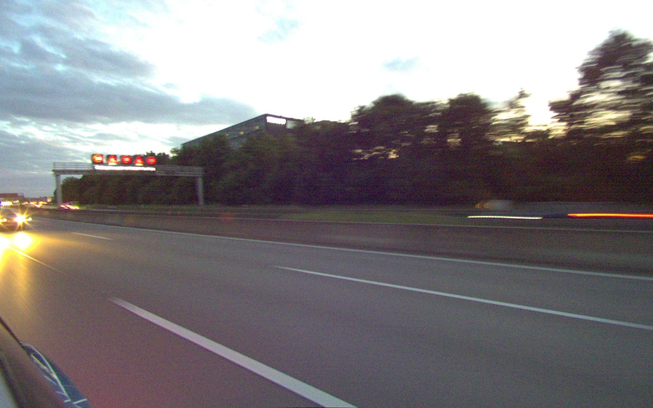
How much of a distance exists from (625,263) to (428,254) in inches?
166

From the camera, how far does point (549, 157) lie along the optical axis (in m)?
31.9

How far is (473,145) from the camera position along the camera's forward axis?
112ft

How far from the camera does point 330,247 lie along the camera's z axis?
1177 centimetres

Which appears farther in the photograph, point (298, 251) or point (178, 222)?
point (178, 222)

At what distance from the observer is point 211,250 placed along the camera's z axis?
11.3 m

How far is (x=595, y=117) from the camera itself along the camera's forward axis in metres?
32.7

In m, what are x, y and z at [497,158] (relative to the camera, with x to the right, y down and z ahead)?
(18.65, -4.53, 36.04)

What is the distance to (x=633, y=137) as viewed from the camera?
26.7 metres

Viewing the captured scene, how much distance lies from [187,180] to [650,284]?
7544cm

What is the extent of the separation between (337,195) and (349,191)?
11.9ft

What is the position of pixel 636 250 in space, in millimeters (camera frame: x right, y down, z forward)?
(6595, 972, 7095)

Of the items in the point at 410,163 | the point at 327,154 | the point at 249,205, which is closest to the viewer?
the point at 410,163

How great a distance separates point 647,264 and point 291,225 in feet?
34.2

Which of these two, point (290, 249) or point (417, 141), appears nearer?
point (290, 249)

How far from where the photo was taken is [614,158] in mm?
29559

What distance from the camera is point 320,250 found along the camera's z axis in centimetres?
1100

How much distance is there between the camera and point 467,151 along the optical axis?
35.6 meters

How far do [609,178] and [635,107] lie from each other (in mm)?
5871

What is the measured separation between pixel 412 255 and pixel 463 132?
2835cm

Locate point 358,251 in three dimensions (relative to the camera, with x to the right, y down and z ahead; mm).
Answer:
(1157, 1468, 10547)

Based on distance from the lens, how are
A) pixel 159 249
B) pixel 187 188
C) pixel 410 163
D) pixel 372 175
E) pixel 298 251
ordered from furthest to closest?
1. pixel 187 188
2. pixel 372 175
3. pixel 410 163
4. pixel 159 249
5. pixel 298 251
